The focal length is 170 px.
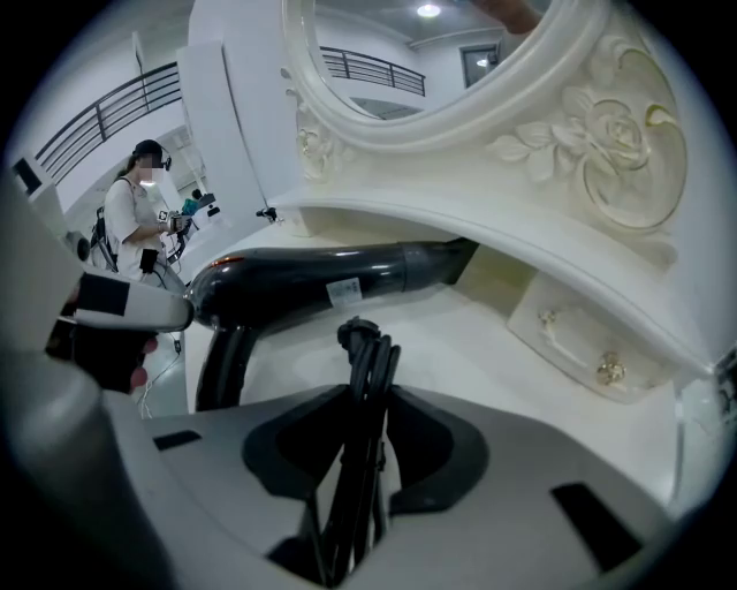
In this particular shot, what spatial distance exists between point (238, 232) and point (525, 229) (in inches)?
48.40

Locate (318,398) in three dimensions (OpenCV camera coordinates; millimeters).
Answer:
(-27, 50, 80)

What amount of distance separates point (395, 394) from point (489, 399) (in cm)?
8.1

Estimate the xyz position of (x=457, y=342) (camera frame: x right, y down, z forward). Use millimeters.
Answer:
(78, 39, 144)

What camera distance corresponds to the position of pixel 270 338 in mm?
175

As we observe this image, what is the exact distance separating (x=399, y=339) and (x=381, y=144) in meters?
0.28

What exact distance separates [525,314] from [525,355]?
1.50 inches

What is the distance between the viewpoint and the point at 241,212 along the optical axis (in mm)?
816

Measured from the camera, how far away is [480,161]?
15.1cm

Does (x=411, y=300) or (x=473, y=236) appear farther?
(x=411, y=300)

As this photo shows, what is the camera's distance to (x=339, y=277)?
13.5 centimetres

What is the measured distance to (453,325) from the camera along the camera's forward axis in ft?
0.51

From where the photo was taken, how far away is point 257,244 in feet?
1.35

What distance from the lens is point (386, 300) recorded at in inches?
7.52

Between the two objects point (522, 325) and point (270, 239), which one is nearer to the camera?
point (522, 325)

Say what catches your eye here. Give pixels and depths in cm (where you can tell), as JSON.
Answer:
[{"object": "dryer", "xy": [312, 282], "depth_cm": 13.3}, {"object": "small drawer handle", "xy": [605, 370]}]

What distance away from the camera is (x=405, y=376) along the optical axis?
0.433 feet
